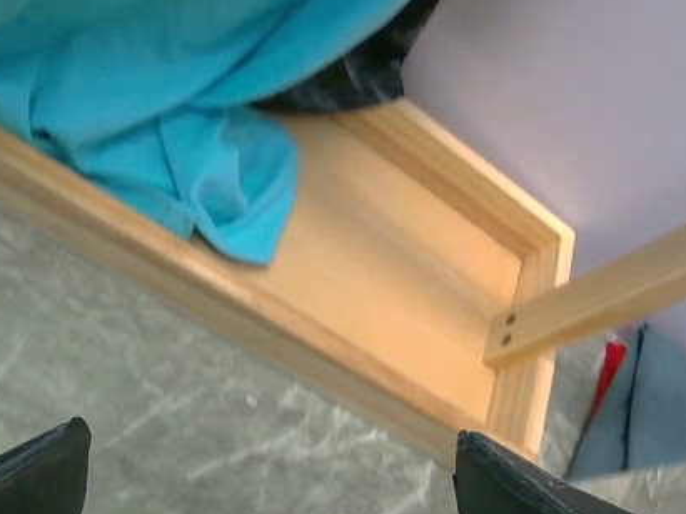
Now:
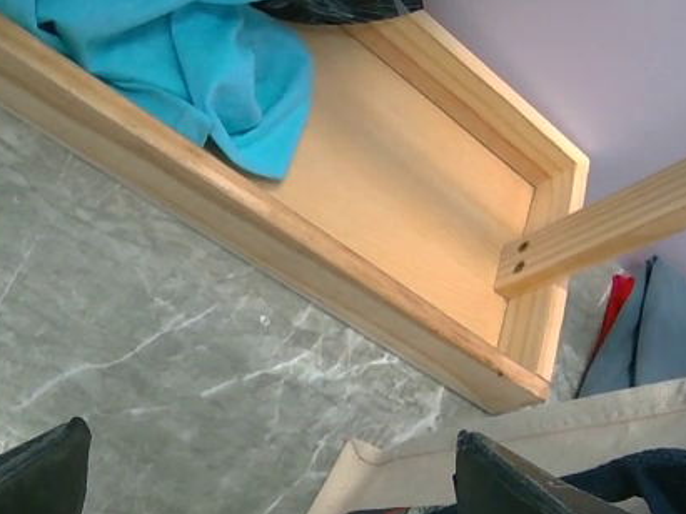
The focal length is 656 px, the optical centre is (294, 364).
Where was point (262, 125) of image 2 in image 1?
[249, 213]
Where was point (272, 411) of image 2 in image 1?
[258, 491]
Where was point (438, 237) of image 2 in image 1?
[425, 313]
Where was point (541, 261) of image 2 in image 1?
[527, 334]
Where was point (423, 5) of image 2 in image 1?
[404, 93]
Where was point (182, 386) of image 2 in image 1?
[169, 468]
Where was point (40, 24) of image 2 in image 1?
[34, 132]
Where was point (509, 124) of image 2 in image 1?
[494, 201]
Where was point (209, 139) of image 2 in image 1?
[195, 230]
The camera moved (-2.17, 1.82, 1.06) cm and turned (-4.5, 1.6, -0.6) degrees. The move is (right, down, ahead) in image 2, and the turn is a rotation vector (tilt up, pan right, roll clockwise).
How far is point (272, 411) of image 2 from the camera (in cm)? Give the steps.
Same point in image 1: (258, 491)
Lens distortion: small
With the camera's turn undone = (258, 491) rotated by (4.5, -1.6, 0.6) degrees = (239, 438)
Disparity in x = 239 - 272 = -33 px
Pixels from centre = 239 - 294 = -55 px
Depth = (focal length * move right - pixels from centre * move ahead) / disparity = (656 * (-2.17) - (-55) * 1.06) / (-33) = (-1423.52 - (-58.3)) / (-33) = -1365.22 / (-33) = 41.4 cm
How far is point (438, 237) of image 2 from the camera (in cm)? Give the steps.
Same point in image 1: (425, 313)
Lens distortion: small
With the camera's turn undone = (425, 313) rotated by (4.5, -1.6, 0.6) degrees = (408, 262)
Disparity in x = 408 - 438 = -30 px
Pixels from centre = 408 - 294 = 114 px
Depth = (focal length * move right - pixels from centre * move ahead) / disparity = (656 * (-2.17) - 114 * 1.06) / (-30) = (-1423.52 - 120.84) / (-30) = -1544.36 / (-30) = 51.5 cm
